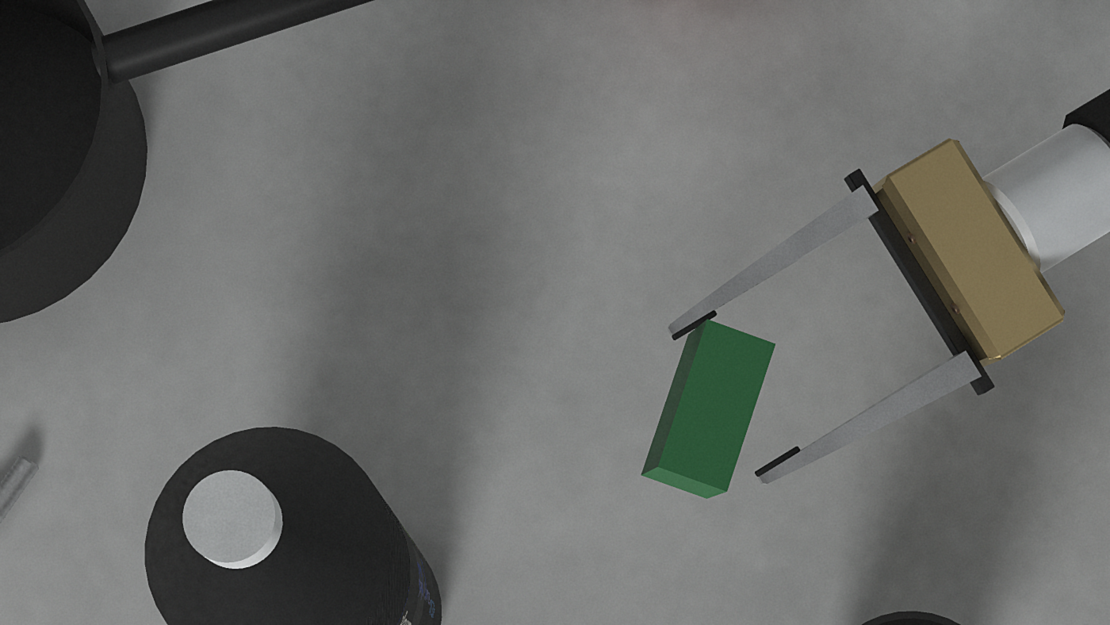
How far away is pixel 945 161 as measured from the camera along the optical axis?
36.05 inches

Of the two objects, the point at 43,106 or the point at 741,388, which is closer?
the point at 741,388

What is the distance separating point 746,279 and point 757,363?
0.040 metres

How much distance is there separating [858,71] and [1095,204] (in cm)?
18.4

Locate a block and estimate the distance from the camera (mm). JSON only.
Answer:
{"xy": [708, 409], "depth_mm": 886}

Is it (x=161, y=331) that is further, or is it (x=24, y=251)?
(x=161, y=331)

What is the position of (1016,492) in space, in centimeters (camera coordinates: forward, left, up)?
(101.9, -21.2, -8.3)

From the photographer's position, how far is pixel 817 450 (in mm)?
907

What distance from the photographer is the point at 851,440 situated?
907 mm

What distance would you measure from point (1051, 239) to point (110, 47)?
1.370ft

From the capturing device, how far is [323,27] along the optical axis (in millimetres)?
1083

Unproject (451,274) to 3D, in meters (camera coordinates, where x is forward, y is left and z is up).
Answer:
(1.051, 0.049, 0.018)

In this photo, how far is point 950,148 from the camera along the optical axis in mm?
917

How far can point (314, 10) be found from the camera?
971mm

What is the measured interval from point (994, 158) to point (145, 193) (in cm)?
40.8

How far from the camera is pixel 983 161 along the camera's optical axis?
1.057 metres

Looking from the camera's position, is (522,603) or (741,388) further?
(522,603)

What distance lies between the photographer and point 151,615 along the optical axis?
101.8cm
